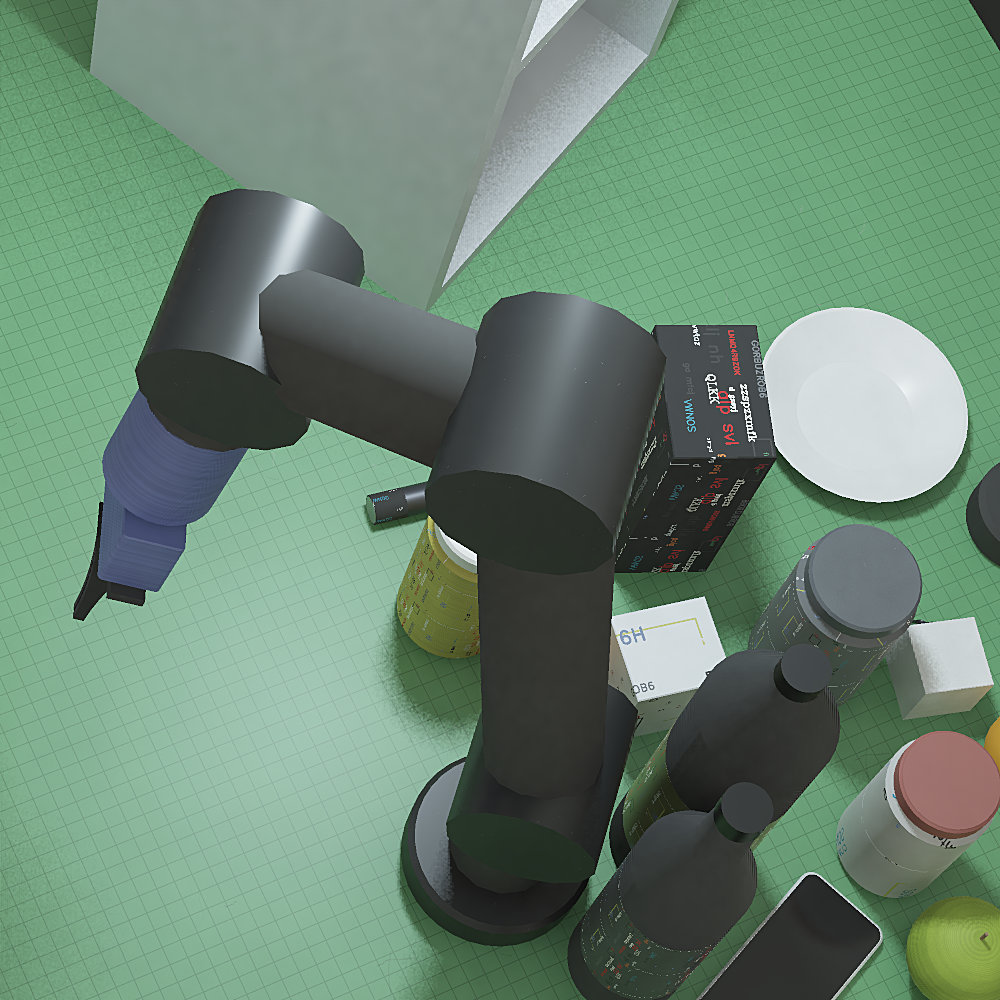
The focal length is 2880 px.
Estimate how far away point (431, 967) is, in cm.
184.4
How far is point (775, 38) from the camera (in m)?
2.210
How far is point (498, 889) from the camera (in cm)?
183.1
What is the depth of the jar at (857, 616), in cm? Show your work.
Physical size ~ 8.2 cm
Edges: (791, 571), (895, 643)
Apparent size = sqrt((895 - 791)**2 + (643 - 571)**2) = 126 px
Depth = focal length * physical size / apparent size = 2880 * 8.2 / 126 = 187.4 cm
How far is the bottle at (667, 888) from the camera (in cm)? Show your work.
Physical size ~ 7.4 cm
Edges: (626, 858), (726, 932)
Apparent size = sqrt((726 - 626)**2 + (932 - 858)**2) = 124 px
Depth = focal length * physical size / apparent size = 2880 * 7.4 / 124 = 171.9 cm
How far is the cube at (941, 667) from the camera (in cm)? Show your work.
Physical size ~ 6.8 cm
Edges: (892, 681), (985, 655)
Apparent size = sqrt((985 - 892)**2 + (681 - 655)**2) = 97 px
Depth = focal length * physical size / apparent size = 2880 * 6.8 / 97 = 201.9 cm
